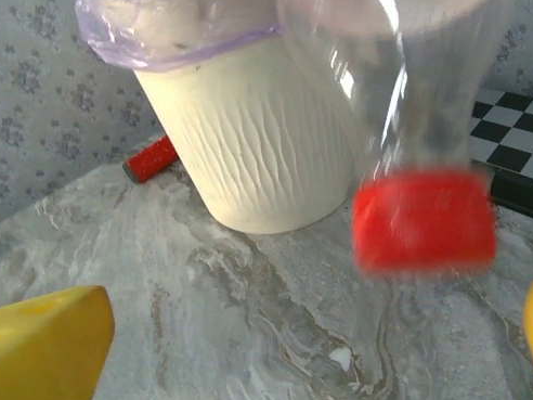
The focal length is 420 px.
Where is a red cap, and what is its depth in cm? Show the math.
Location: (425, 220)
Edges: (352, 224), (494, 218)
Size in the image = sqrt((494 - 352)^2 + (224 - 218)^2) = 142 px
Real size ≈ 2.9 cm
Depth = focal length * real size / size in the image = 420 * 2.9 / 142 = 8.6 cm
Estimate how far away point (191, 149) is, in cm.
44.2
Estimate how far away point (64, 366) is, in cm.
7.8
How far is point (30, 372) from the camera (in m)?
0.070
